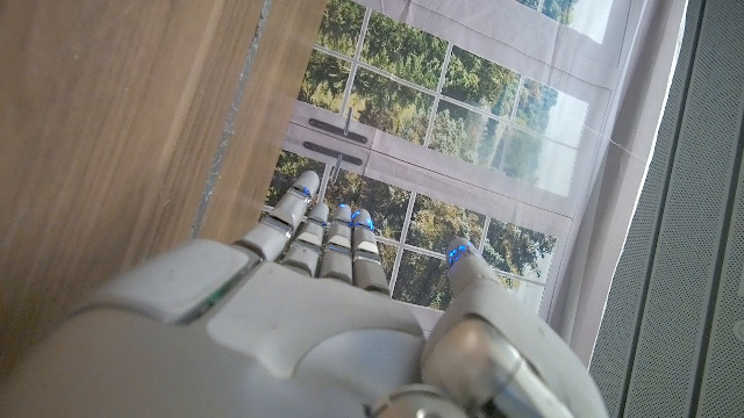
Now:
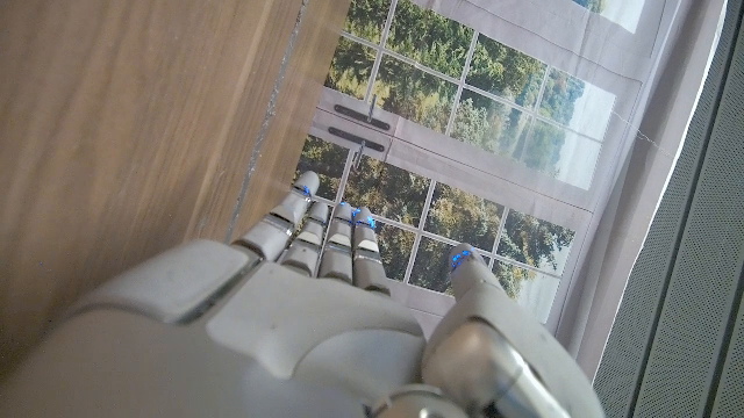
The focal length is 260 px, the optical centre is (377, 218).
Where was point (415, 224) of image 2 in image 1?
[396, 238]
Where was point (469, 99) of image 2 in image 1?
[445, 110]
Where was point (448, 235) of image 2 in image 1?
[430, 247]
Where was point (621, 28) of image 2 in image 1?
[589, 39]
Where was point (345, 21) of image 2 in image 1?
[318, 34]
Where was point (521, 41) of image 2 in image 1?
[495, 52]
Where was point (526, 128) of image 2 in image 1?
[503, 137]
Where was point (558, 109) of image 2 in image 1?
[534, 118]
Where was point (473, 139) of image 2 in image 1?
[452, 150]
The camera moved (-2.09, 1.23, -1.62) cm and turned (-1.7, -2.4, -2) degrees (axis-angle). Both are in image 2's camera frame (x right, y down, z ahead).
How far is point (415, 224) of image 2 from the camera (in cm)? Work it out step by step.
Same point in image 1: (396, 238)
Lens distortion: small
Corrected for the turn = (396, 238) rotated by (1.7, 2.4, 2) degrees = (406, 231)
Parallax in x = 406 - 415 = -9 px, too small to triangulate
Estimated depth: about 60.7 cm
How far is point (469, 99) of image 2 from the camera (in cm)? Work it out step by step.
Same point in image 1: (445, 110)
Lens distortion: small, but non-square pixels can throw off triangulation
Estimated depth: about 61.0 cm
